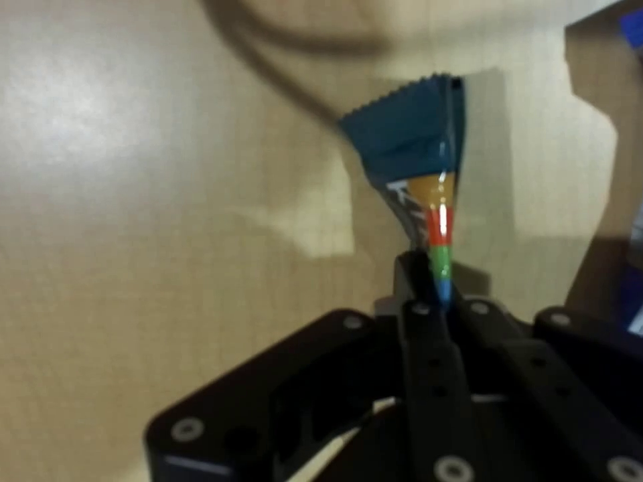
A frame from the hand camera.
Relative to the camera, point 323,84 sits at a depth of fifteen centimetres.
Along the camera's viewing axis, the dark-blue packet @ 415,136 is thirteen centimetres out.
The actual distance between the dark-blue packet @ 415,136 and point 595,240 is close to eight centimetres.
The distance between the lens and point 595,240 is sixteen centimetres.
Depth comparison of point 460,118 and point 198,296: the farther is point 198,296.
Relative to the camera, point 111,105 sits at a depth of sixteen centimetres.
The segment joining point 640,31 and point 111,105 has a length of sixteen centimetres.
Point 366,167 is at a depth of fifteen centimetres.
